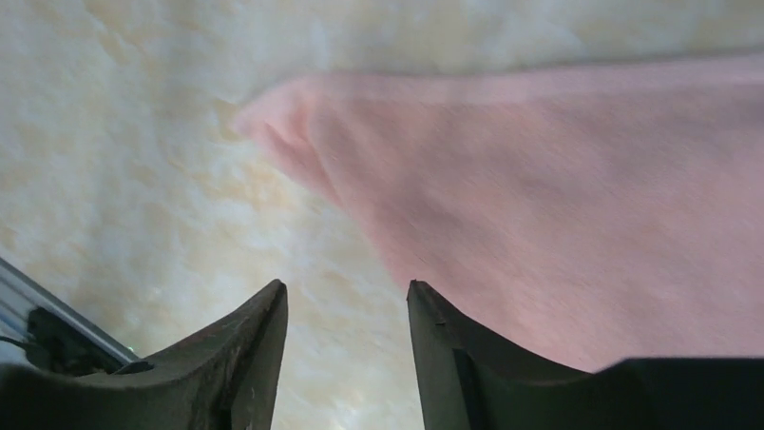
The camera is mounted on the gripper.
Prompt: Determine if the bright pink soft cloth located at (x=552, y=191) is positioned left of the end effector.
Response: No.

